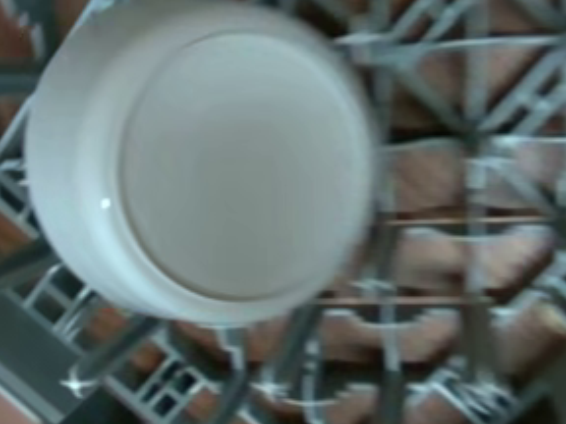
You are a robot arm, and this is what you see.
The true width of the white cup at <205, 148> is 0.113 meters.
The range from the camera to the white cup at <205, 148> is 0.193 meters.
